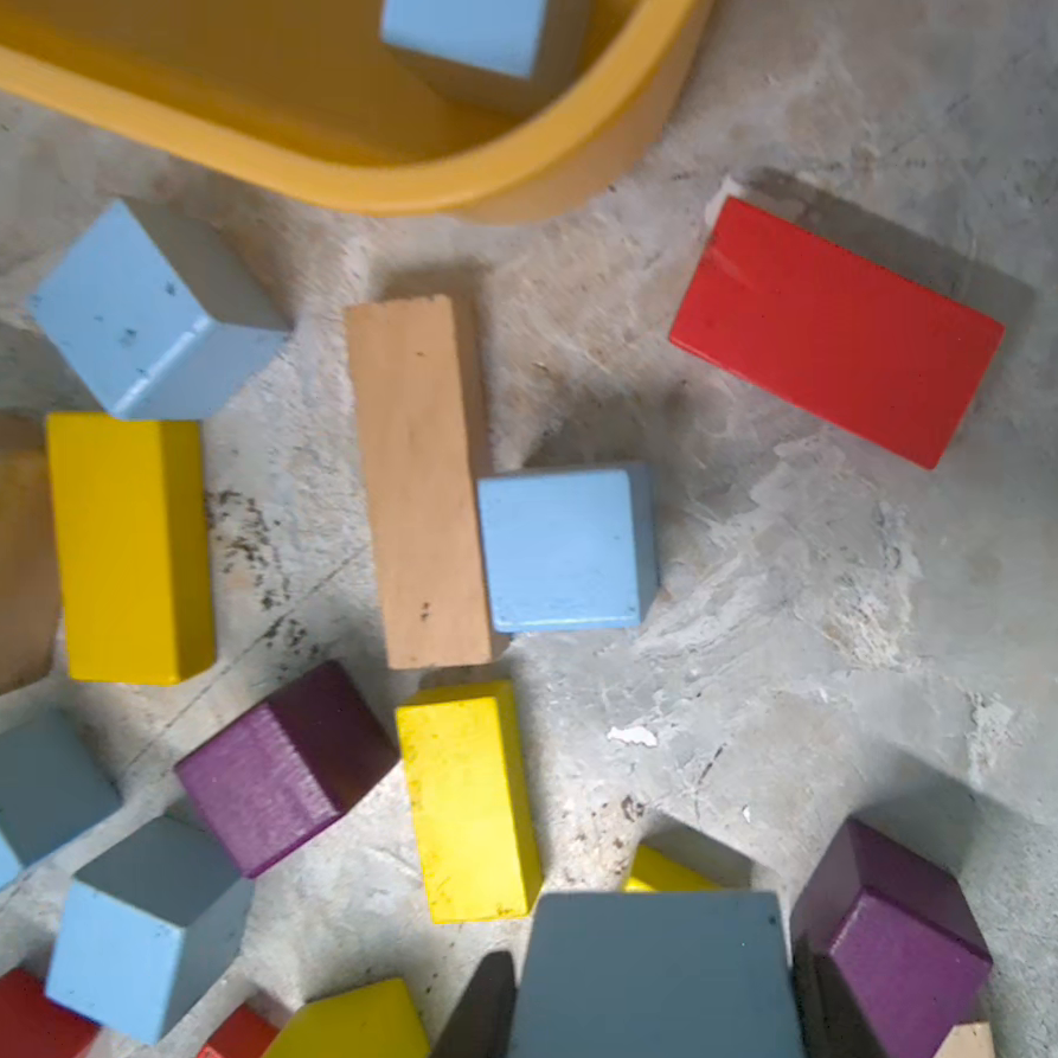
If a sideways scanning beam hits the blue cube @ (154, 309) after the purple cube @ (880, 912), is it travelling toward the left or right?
left

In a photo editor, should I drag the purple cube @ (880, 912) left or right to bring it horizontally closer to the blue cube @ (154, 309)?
left

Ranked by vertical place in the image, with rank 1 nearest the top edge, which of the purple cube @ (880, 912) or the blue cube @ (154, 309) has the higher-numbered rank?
the purple cube

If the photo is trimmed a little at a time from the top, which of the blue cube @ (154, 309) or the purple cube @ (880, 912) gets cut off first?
the blue cube

